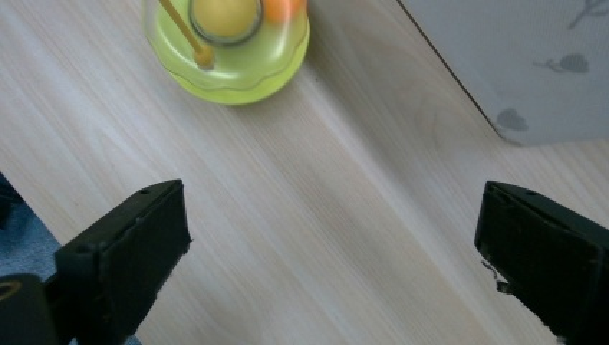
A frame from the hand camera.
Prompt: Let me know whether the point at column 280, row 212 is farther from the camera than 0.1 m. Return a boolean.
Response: true

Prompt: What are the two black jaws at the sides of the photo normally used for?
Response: Gripping and holding objects

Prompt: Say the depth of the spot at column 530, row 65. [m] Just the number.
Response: 0.158

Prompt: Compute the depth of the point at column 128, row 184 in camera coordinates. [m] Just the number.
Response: 0.206

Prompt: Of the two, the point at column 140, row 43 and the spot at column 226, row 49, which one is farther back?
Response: point at column 140, row 43

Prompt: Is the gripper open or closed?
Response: The gripper is open.

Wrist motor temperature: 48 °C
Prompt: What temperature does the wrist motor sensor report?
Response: The wrist motor sensor reports 48 °C.

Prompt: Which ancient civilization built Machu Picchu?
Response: Machu Picchu was built by the Inca.

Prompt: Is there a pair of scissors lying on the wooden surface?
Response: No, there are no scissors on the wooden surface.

